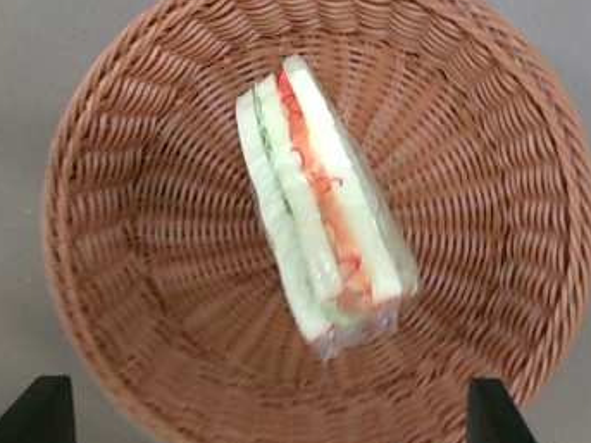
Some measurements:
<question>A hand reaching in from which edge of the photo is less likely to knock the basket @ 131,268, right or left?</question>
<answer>right</answer>
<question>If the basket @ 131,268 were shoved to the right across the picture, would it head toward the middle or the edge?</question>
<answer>the middle</answer>
